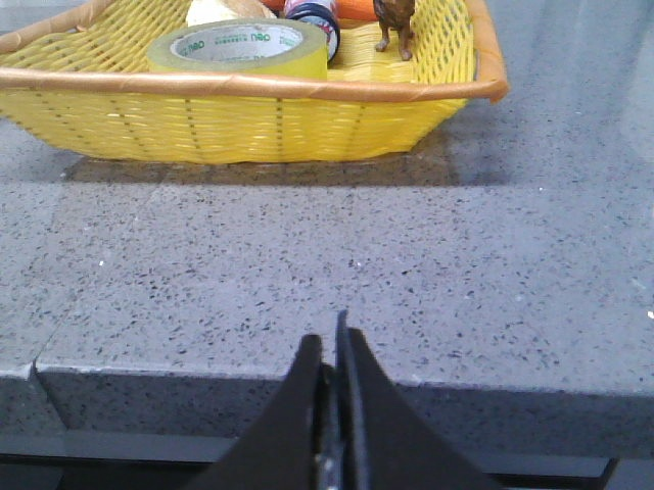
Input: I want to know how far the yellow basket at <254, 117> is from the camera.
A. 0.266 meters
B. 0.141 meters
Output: A
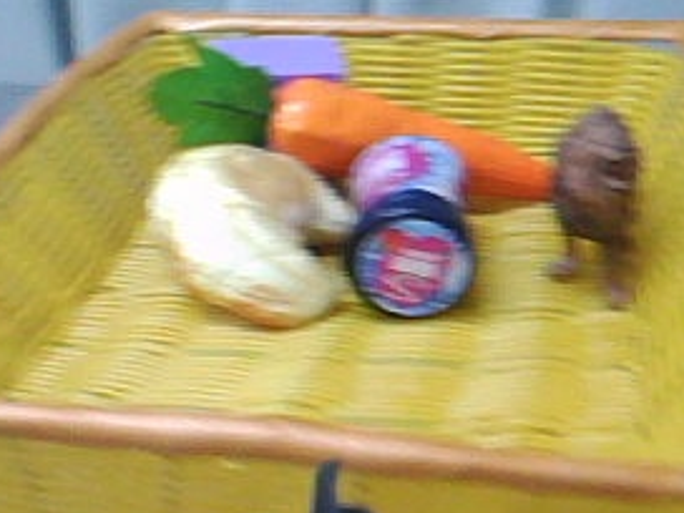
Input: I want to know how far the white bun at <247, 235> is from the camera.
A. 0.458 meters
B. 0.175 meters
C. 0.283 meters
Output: A
